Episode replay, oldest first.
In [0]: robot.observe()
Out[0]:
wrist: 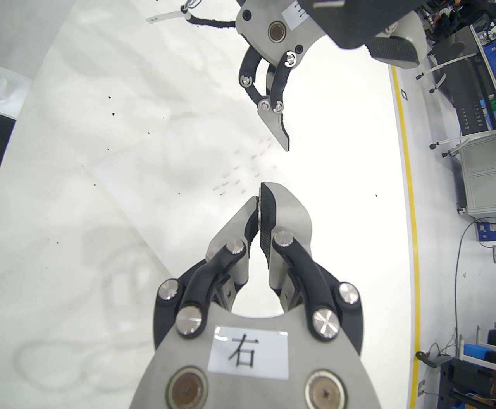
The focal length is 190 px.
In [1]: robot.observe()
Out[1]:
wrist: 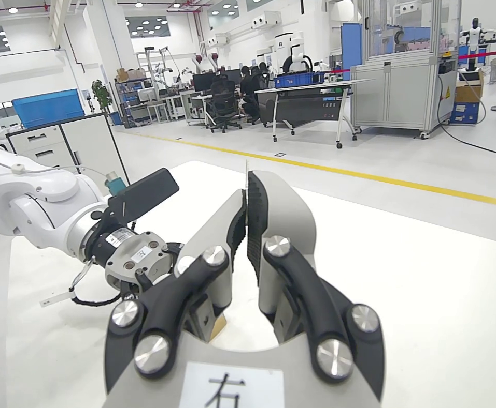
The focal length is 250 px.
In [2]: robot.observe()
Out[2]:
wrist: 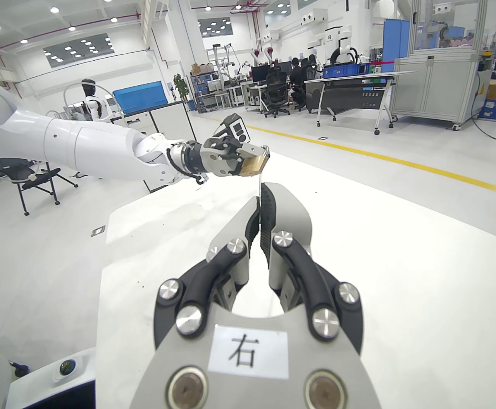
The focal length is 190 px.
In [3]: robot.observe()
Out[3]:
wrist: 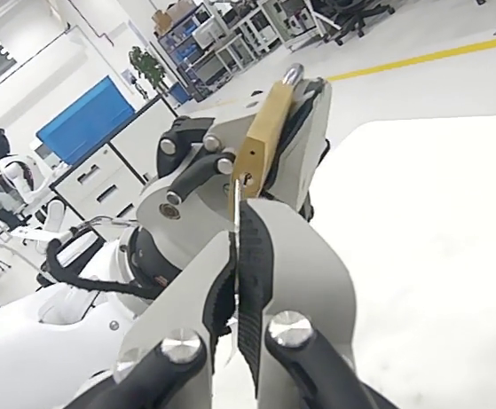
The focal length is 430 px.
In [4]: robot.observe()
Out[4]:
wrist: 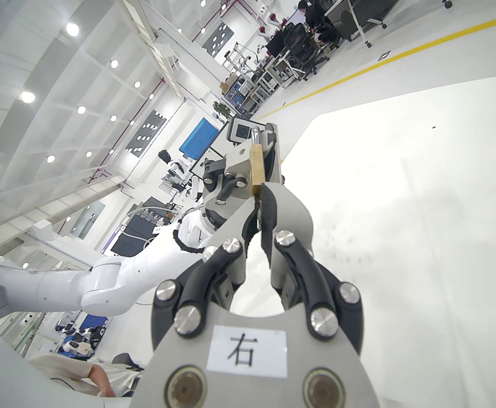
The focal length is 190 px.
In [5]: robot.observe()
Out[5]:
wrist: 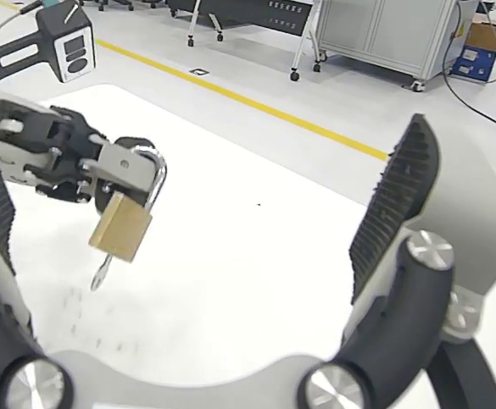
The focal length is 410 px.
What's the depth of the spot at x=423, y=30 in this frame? 299.0 cm.
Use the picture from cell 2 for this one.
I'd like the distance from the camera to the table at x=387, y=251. 28.0 cm.
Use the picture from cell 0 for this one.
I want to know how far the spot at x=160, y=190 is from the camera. 19.2 cm.
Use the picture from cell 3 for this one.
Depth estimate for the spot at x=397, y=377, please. 32.5 cm.
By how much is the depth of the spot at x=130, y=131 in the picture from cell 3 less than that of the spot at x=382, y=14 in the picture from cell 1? 43.3 cm.
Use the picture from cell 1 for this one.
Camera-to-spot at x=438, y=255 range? 35.1 cm.
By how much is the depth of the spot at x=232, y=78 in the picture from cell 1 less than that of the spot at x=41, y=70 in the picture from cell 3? 114.9 cm.
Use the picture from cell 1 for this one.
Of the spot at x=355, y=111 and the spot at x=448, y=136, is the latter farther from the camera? Nope.
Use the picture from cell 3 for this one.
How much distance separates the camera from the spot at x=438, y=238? 41.7 cm.
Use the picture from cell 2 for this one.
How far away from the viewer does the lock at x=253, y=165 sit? 31.7 cm.
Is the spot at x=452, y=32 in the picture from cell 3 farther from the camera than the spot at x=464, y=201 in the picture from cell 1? Yep.
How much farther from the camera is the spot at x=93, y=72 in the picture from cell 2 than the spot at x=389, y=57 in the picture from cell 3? 161.5 cm.
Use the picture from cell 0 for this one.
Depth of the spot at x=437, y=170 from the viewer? 214.2 cm.
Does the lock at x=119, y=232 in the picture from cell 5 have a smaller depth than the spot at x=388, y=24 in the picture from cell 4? Yep.
